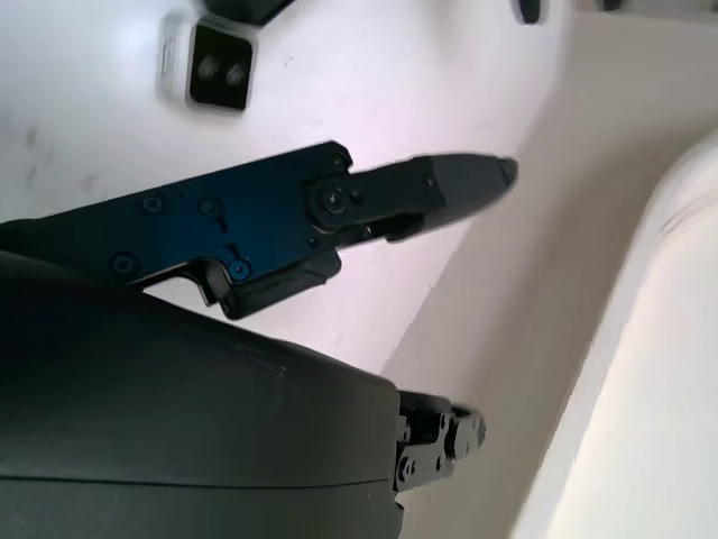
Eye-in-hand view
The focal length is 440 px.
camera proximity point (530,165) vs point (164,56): Point (164,56)
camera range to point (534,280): 100 cm
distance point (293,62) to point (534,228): 88 cm
